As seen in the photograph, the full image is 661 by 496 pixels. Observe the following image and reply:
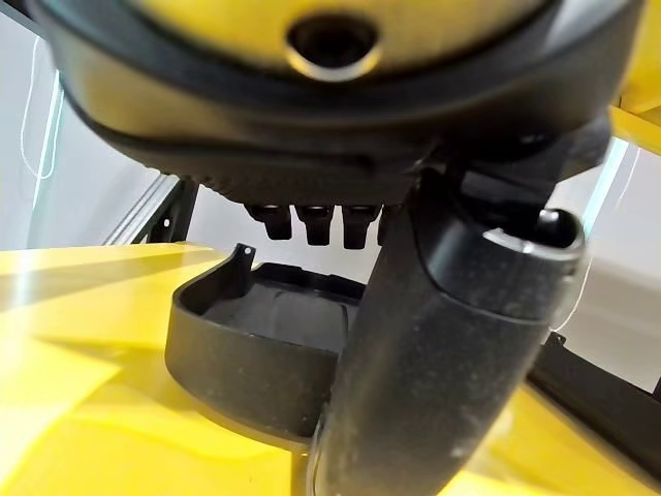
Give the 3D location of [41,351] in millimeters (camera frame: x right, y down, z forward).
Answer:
(-134, 41, 137)

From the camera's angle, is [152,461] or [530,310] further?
[152,461]

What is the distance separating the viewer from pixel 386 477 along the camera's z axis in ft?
0.231

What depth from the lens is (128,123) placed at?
5.3 centimetres

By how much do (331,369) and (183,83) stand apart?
0.101 m

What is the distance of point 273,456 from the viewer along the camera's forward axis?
123 millimetres

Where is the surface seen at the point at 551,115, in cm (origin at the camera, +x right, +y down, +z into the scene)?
(3.1, -2.2, 4.7)

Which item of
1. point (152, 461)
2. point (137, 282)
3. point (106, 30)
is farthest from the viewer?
point (137, 282)

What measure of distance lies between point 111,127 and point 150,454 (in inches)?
4.36

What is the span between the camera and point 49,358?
13.6 cm

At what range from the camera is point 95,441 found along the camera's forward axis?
4.26 inches

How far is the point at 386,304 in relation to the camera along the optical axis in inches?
2.42

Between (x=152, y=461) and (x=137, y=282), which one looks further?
(x=137, y=282)

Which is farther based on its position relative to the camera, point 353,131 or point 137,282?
point 137,282

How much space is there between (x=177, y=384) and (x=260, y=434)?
0.050 meters

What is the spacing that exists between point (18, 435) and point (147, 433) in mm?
38

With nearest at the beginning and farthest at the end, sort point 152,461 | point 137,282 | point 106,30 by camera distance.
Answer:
point 106,30 → point 152,461 → point 137,282

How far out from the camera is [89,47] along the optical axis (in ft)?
0.136

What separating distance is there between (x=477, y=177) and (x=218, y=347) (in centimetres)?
11.4

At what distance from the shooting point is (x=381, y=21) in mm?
38

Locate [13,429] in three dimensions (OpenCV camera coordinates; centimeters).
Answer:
(-11.0, 5.6, 10.1)

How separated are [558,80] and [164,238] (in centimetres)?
54.4

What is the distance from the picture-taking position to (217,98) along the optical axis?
45 mm
